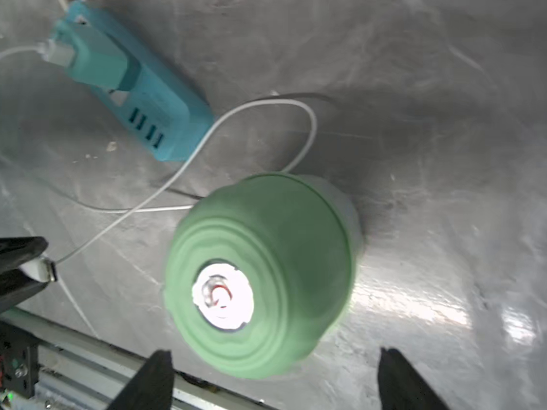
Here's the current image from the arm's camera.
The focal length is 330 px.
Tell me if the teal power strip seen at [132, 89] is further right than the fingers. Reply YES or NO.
NO.
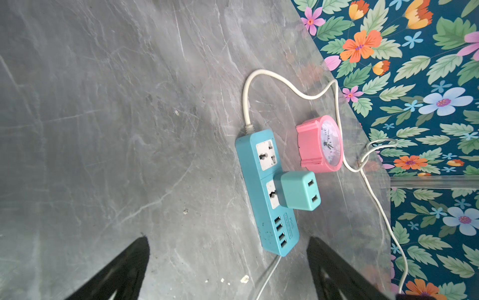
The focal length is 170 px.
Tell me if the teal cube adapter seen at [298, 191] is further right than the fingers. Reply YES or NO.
YES.
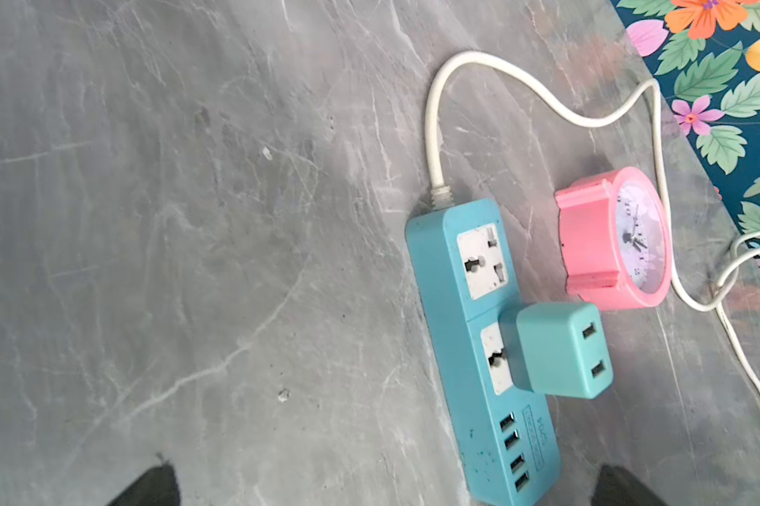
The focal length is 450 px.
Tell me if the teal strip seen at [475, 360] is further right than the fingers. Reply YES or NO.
YES.
